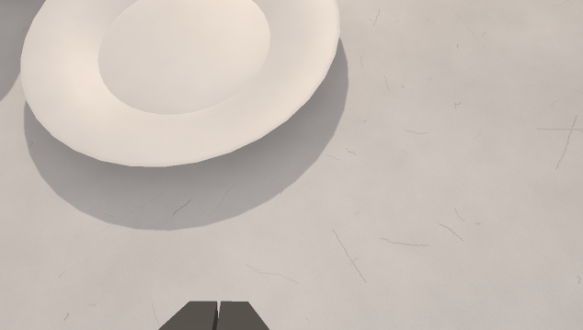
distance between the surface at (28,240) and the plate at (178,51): 6.0 in
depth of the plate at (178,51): 11.0 in
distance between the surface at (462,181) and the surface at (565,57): 4.5 in
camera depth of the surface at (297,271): 8.4 in
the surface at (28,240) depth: 8.7 in
